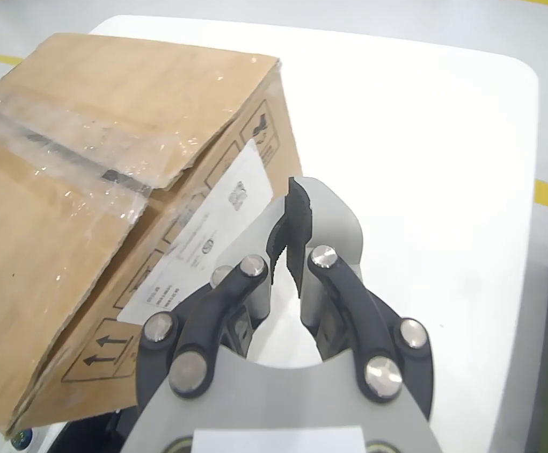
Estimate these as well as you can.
Straight-line distance, point x=14, y=220 to the box at x=92, y=138: 6.4 cm.
Relative to the camera, the box at x=92, y=138 sits at a depth of 16.3 cm.
Between point x=14, y=220 and point x=405, y=64, the greater distance from the camera belongs to point x=405, y=64.
